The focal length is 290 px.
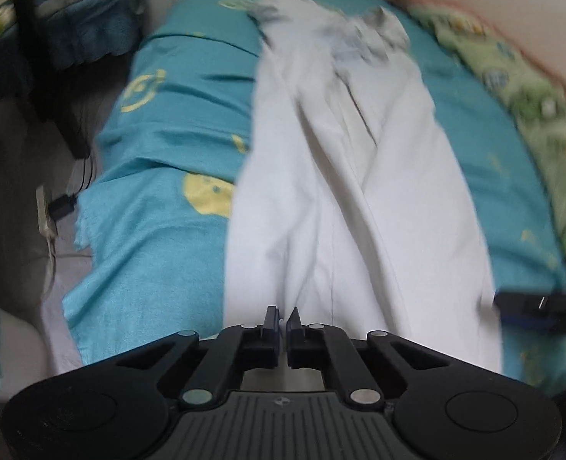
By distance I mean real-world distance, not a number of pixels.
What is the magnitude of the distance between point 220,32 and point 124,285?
398mm

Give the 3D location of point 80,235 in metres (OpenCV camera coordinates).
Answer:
(-0.198, 0.003, 0.229)

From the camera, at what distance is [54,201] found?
1.908 ft

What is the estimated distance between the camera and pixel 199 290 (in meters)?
0.183

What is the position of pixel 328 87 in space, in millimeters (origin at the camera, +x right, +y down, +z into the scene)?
(49, -155, 282)

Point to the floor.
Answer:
(18,214)

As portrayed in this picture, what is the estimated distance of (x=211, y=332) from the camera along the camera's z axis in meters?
0.171

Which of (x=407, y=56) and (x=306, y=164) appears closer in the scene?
(x=306, y=164)

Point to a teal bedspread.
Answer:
(156,222)

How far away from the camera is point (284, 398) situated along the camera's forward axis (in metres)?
0.058

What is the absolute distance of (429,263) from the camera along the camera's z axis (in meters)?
0.197

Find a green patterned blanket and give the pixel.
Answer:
(530, 103)

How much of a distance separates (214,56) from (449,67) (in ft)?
1.661

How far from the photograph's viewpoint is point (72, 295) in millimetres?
165

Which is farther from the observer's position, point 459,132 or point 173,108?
point 459,132

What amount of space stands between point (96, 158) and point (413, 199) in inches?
33.25

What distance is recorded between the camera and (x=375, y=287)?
0.183 meters

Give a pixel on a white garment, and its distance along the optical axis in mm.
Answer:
(349, 191), 203 mm

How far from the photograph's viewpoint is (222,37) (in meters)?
0.353

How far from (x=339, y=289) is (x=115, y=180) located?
0.215 metres

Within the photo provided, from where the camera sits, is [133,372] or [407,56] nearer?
[133,372]
